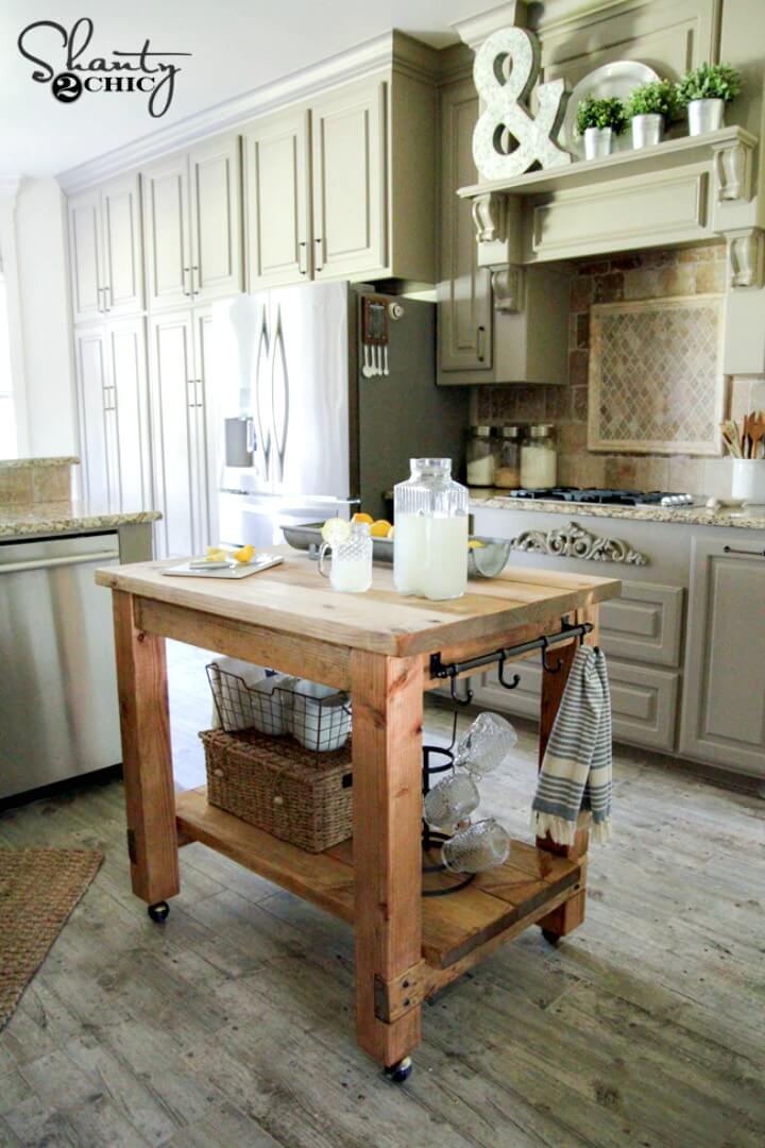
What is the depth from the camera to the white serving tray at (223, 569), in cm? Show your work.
Edge pixels: (162, 574), (283, 562)
Real size parallel to the image plane: about 25.0 cm
Apparent size = sqrt((283 - 162)^2 + (574 - 562)^2) = 122 px
Focal length: about 880 px
Depth = focal length * real size / apparent size = 880 * 25.0 / 122 = 180.3 cm
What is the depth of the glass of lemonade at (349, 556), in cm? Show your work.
Edge pixels: (345, 520), (345, 593)
Real size parallel to the image plane: about 13.3 cm
Apparent size = 593 - 520 = 73 px
Depth = focal length * real size / apparent size = 880 * 13.3 / 73 = 160.3 cm
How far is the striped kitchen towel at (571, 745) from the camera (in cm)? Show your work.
Edge pixels: (597, 647), (555, 844)
Real size parallel to the image plane: about 38.3 cm
Apparent size = sqrt((597 - 555)^2 + (844 - 647)^2) = 201 px
Depth = focal length * real size / apparent size = 880 * 38.3 / 201 = 167.7 cm
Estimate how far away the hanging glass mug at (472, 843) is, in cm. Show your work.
Edge pixels: (441, 849), (510, 849)
Real size parallel to the image plane: about 13.8 cm
Apparent size = 510 - 441 = 69 px
Depth = focal length * real size / apparent size = 880 * 13.8 / 69 = 176.0 cm
